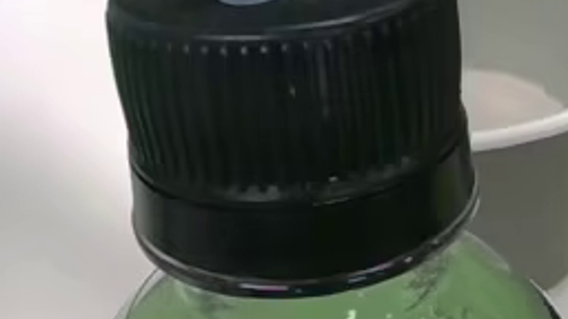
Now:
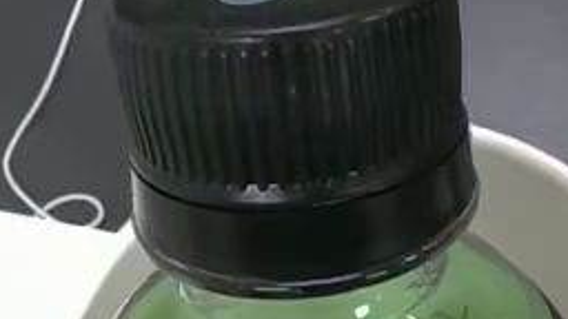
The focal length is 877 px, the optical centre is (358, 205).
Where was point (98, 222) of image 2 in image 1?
hidden
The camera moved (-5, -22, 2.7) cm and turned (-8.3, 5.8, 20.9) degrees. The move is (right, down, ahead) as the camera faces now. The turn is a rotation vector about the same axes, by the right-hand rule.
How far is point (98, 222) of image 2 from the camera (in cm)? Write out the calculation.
Match in image 1: hidden, so can't triangulate
Estimated depth ≈ 129.2 cm
